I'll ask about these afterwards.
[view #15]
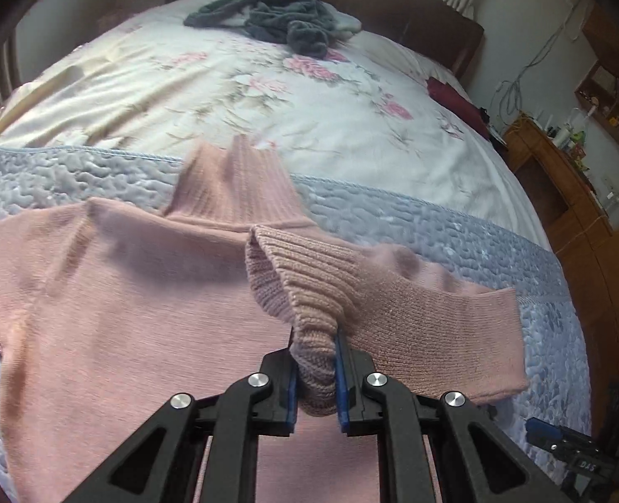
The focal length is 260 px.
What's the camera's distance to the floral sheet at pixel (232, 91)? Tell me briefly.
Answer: It's 393 mm away.
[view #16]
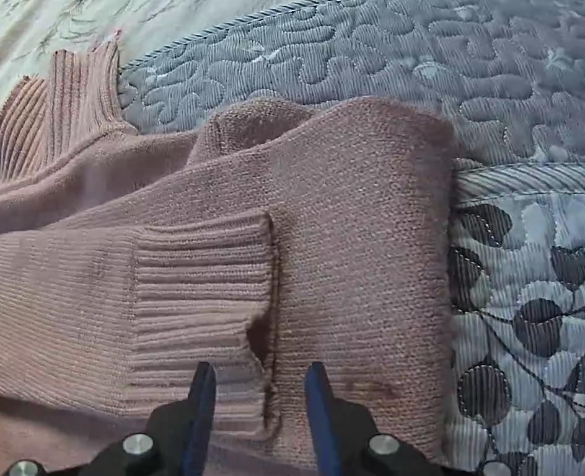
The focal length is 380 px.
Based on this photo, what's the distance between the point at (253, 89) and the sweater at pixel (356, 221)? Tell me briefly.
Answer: Roughly 130 mm in a straight line.
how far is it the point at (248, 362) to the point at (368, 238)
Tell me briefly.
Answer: My estimate is 67 mm.
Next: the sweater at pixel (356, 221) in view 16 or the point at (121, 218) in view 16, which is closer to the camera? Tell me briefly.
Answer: It looks like the sweater at pixel (356, 221) in view 16 is nearer.
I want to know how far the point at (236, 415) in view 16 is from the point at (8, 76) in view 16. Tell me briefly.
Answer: Best guess: 479 mm.
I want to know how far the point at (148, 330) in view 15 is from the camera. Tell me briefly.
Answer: Looks like 171 mm.
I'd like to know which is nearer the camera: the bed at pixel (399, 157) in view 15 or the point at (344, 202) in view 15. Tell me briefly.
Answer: That's the point at (344, 202) in view 15.
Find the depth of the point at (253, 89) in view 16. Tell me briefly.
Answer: Roughly 224 mm from the viewpoint.
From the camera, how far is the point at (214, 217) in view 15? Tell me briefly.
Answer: Estimated at 239 mm.
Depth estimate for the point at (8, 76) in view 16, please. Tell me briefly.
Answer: 345 mm.
